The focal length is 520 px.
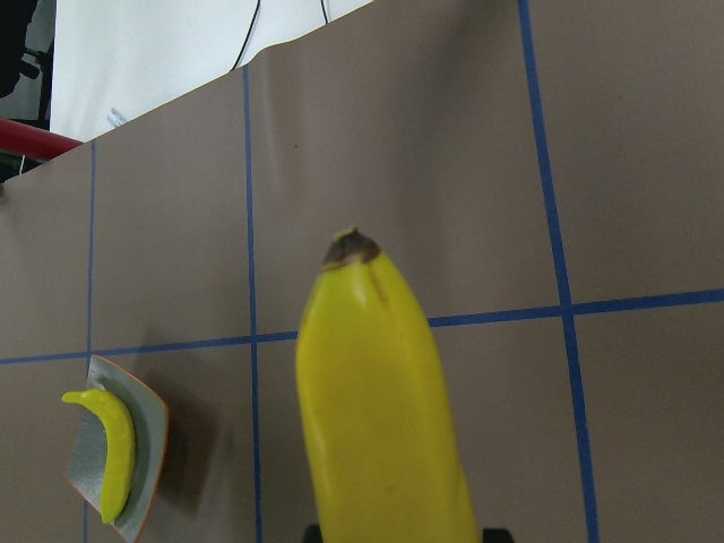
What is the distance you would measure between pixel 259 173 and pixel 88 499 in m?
0.54

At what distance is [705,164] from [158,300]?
2.389 feet

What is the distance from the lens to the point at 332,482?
0.12m

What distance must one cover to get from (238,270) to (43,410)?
565mm

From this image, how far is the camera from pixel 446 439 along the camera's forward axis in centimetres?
12.1

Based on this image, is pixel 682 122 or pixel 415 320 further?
pixel 682 122

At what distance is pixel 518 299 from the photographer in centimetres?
50.4

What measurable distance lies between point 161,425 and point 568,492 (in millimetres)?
508

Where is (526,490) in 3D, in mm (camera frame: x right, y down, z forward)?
(152, 205, 483)

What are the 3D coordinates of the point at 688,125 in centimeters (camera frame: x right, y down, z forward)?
(27.5, -12.2, 43.9)

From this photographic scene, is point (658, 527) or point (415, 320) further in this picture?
point (658, 527)

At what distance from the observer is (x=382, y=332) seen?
12.0cm

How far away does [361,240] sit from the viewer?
0.13 m

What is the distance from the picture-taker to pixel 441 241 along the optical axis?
556 millimetres

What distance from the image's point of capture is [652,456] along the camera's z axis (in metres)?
0.43

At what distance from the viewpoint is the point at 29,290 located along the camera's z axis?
41.54 inches

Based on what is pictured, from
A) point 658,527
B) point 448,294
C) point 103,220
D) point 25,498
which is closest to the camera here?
point 658,527

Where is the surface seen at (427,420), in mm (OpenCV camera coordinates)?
(15, 34, 118)

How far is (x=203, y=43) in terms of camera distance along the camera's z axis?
99.3cm

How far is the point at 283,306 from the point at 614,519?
425 millimetres

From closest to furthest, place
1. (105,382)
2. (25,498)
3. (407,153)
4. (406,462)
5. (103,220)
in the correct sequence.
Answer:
1. (406,462)
2. (407,153)
3. (105,382)
4. (103,220)
5. (25,498)

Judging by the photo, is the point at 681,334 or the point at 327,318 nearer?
the point at 327,318

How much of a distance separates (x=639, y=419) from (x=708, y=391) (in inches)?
2.23
